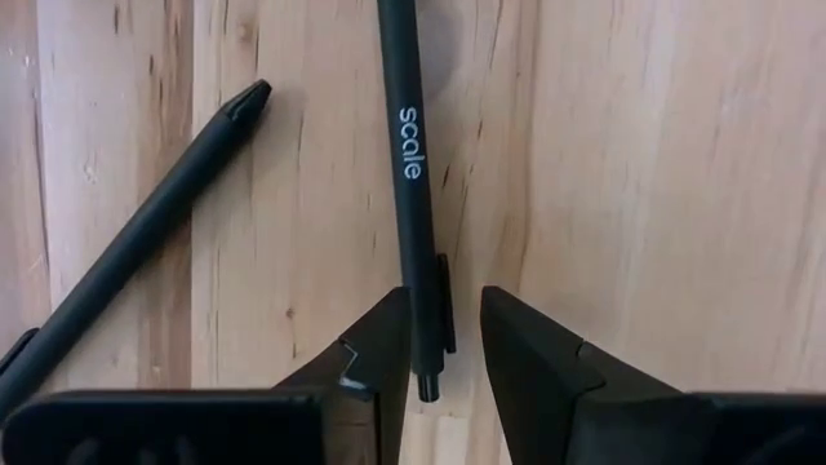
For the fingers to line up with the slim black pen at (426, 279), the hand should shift 7 mm to the left.
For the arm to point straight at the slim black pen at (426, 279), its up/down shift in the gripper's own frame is 6 mm up.
